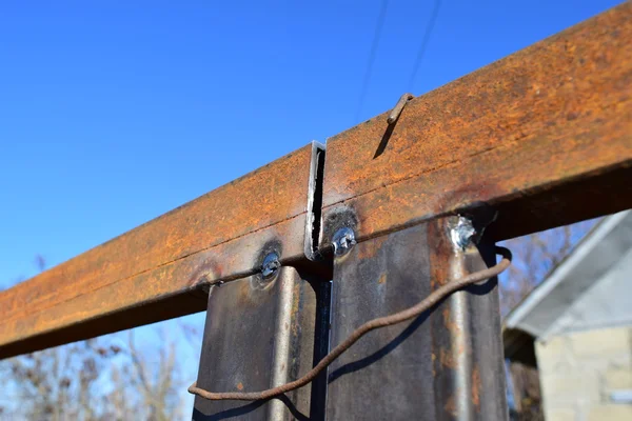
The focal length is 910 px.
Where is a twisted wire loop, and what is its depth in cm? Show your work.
Position in the image: (362, 332)
Edge pixels: (204, 398), (511, 256)
Apparent size = sqrt((511 - 204)**2 + (398 - 256)**2) = 338 px
Physical size ~ 12.5 cm
Distance = focal length * physical size / apparent size = 910 * 12.5 / 338 = 33.7 cm
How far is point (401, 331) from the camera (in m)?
0.346
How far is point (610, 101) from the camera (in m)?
0.321
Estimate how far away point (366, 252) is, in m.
0.378
